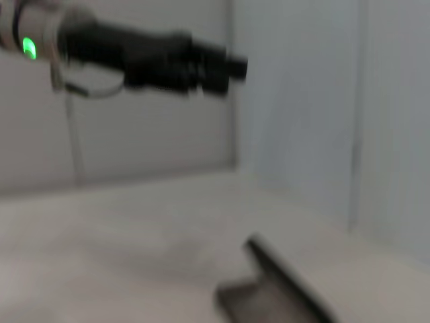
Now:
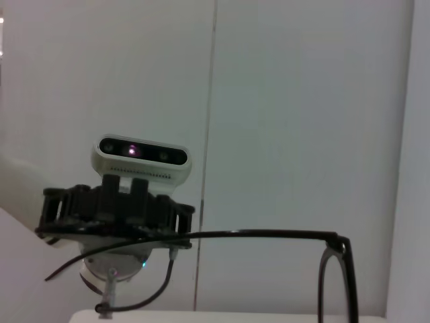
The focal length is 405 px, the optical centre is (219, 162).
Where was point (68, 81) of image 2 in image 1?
out of view
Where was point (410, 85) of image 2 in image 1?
out of view
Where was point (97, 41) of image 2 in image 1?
out of view
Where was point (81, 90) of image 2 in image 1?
out of view
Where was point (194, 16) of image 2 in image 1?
out of view
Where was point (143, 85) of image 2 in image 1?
out of view
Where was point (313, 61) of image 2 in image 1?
out of view
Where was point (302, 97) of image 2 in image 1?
out of view
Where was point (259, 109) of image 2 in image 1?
out of view
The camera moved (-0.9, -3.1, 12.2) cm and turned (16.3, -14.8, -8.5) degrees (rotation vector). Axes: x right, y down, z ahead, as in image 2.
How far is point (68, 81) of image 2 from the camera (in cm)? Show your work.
Match in image 1: out of view, so can't triangulate
Estimated depth ≈ 78.0 cm
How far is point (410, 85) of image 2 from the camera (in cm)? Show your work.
Match in image 1: out of view, so can't triangulate
Estimated depth ≈ 80.1 cm
